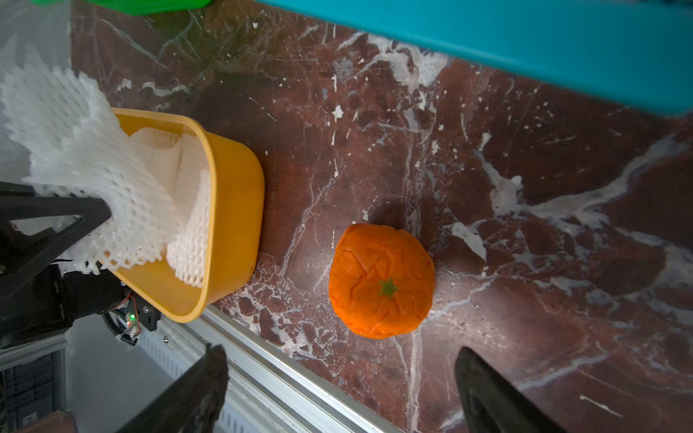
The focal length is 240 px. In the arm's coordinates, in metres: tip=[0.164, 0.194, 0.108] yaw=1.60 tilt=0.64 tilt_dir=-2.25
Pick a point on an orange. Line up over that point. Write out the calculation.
Orange: pixel (383, 271)
Spot straight below the gripper: (377, 315)
Offset right in the picture ≈ 0.003 m
Offset up in the picture ≈ 0.022 m
Picture right, in the arm's axes = (cos(yaw), sin(yaw)) = (cos(1.60), sin(1.60)) = (-0.029, 1.000)
Picture up, in the arm's axes = (-sin(yaw), cos(yaw)) = (-1.000, -0.029)
Move = offset right × picture right + offset up × picture up = 0.003 × (-0.029, 1.000) + 0.022 × (-1.000, -0.029) = (-0.022, 0.002) m
Goal = tip + move = (0.164, 0.194) + (-0.022, 0.002) = (0.142, 0.196) m
Distance to move = √((-0.022)² + 0.002²) = 0.022 m
Lined up to begin with (within 0.02 m)? 0.022 ≥ 0.02, so no
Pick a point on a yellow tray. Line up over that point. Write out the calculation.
Yellow tray: pixel (236, 176)
Spot straight below the gripper: (377, 315)
Offset right in the picture ≈ -0.127 m
Offset up in the picture ≈ 0.075 m
Picture right, in the arm's axes = (cos(yaw), sin(yaw)) = (cos(1.60), sin(1.60)) = (-0.029, 1.000)
Picture up, in the arm's axes = (-sin(yaw), cos(yaw)) = (-1.000, -0.029)
Move = offset right × picture right + offset up × picture up = -0.127 × (-0.029, 1.000) + 0.075 × (-1.000, -0.029) = (-0.071, -0.129) m
Goal = tip + move = (0.164, 0.194) + (-0.071, -0.129) = (0.093, 0.065) m
Distance to move = √((-0.071)² + (-0.129)²) = 0.147 m
Lined up to begin with (within 0.02 m)? 0.147 ≥ 0.02, so no
